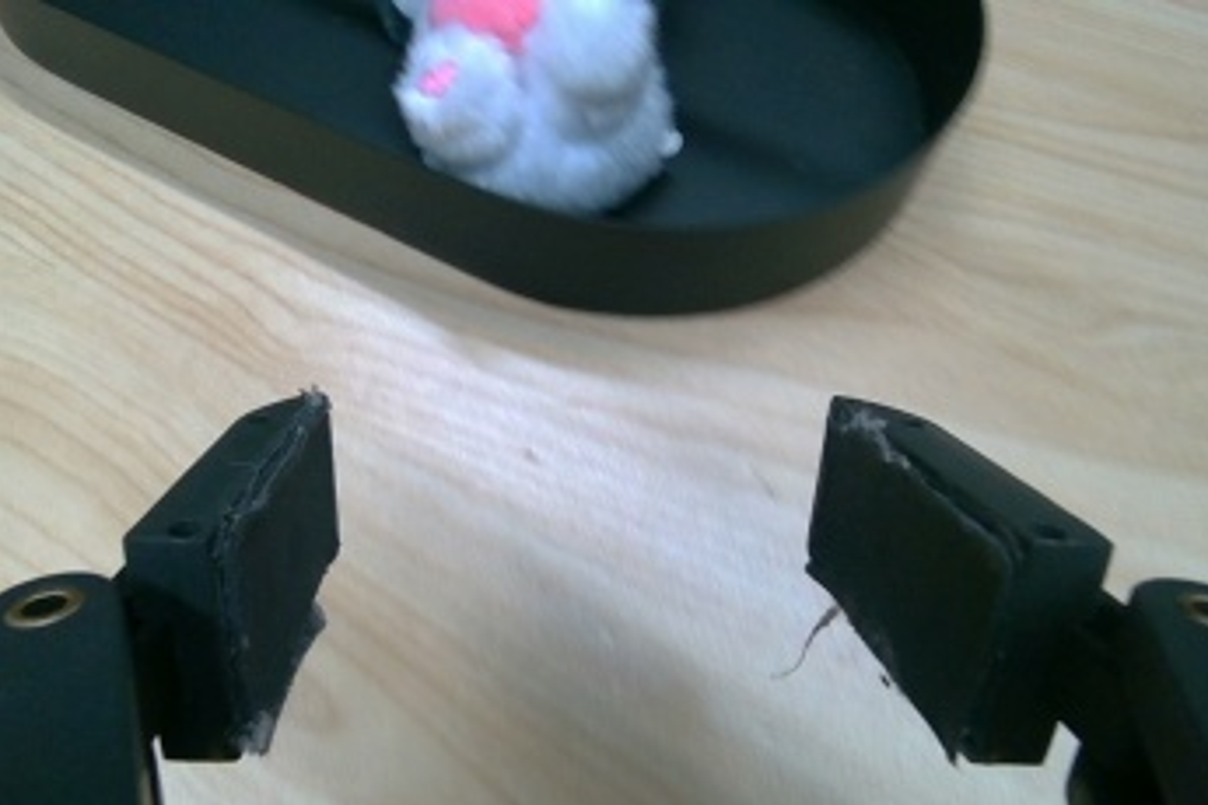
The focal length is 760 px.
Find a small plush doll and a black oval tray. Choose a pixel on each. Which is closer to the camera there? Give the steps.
Small plush doll: at (533, 96), depth ≈ 14.4 cm
Black oval tray: at (821, 85), depth ≈ 20.4 cm
Compare the depths: 14.4 < 20.4
Closer to the camera: small plush doll
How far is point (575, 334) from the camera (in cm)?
16.9
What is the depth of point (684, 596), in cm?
14.1
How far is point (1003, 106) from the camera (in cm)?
20.3
